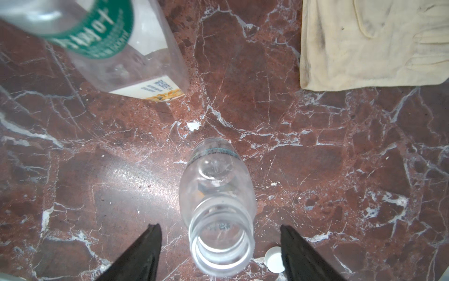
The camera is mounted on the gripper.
Input: Which way to the white cap at x=273, y=256 from the tool tip, left or right?
Output: right
Input: Describe the move, relative to the hand, that would put the fingertips at the cream glove at x=370, y=42. A rough figure will do.
Output: right by 22 centimetres / up by 11 centimetres / forward by 20 centimetres
Input: If the hand keeps moving straight where it points, how far until the fingertips are level with the white cap at x=273, y=256? A rough figure will do.
Output: 10 centimetres
Input: From the gripper's perspective, how far above or below its aim is the white cap at x=273, y=256? A rough figure will do.
Output: down by 20 centimetres
Input: How far would the fingers have to move in a straight line to touch the bottle at x=217, y=197? A rough figure will do.
Output: 2 centimetres
